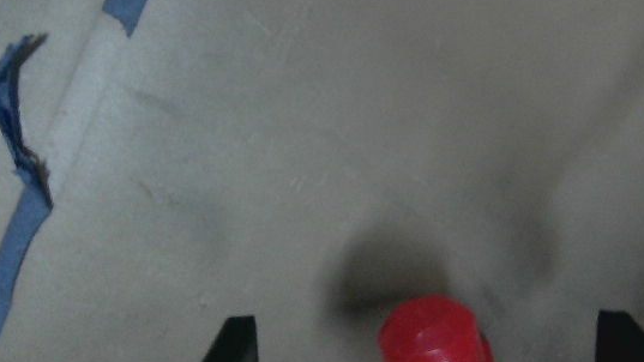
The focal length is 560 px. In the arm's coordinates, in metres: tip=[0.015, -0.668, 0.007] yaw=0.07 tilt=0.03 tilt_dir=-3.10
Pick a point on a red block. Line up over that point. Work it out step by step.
Red block: at (433, 357)
Where the gripper would land: (423, 326)
Error right in the picture ~ 0.001 m
Error up in the picture ~ 0.002 m
Picture right, in the arm's axes = (cos(yaw), sin(yaw)) = (cos(0.07), sin(0.07)) = (0.998, 0.070)
Picture up, in the arm's axes = (-sin(yaw), cos(yaw)) = (-0.070, 0.998)
Move = error right * picture right + error up * picture up = 0.001 * (0.998, 0.070) + 0.002 * (-0.070, 0.998) = (0.001, 0.002) m
Goal = tip + move = (0.015, -0.668) + (0.001, 0.002) = (0.016, -0.666) m
Distance to move = sqrt(0.001**2 + 0.002**2) = 0.002 m
Lined up to begin with (within 0.02 m)? 0.002 < 0.02, so yes
